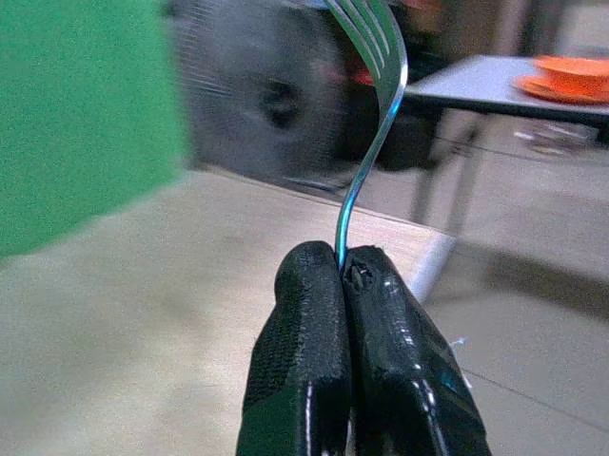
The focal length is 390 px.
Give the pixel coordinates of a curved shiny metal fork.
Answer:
(389,85)

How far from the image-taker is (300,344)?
0.200 ft

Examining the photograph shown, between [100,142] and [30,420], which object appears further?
[100,142]

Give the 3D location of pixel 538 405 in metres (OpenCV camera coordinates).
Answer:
(0.546, 0.414, 0.913)

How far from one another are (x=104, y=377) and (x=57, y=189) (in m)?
0.214

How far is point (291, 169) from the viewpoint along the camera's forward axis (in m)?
0.889

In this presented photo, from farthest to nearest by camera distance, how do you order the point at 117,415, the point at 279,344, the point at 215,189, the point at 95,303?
1. the point at 215,189
2. the point at 95,303
3. the point at 117,415
4. the point at 279,344

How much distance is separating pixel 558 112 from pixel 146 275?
790mm

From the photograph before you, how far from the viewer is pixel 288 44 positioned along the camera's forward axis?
773mm

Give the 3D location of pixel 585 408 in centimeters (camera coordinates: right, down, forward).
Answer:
(65.0, 41.7, 90.4)

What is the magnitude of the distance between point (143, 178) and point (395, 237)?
0.299 m

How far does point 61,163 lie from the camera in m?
0.380

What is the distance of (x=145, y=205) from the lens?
458 millimetres

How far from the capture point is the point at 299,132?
83.2 centimetres

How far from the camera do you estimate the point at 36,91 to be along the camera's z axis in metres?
0.347

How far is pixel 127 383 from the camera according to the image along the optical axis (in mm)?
257

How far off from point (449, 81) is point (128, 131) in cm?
77.4

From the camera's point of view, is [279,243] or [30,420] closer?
[30,420]
